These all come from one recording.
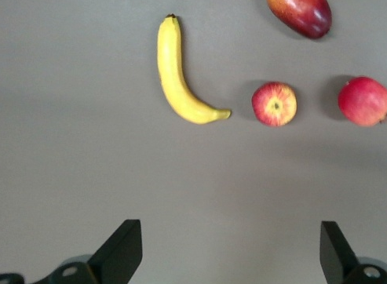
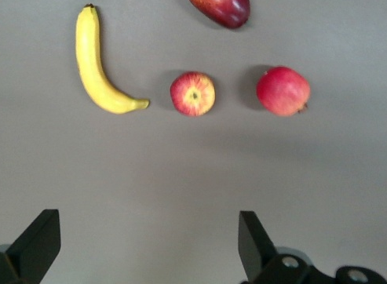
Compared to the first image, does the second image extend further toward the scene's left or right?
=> right
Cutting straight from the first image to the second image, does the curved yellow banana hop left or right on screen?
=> left
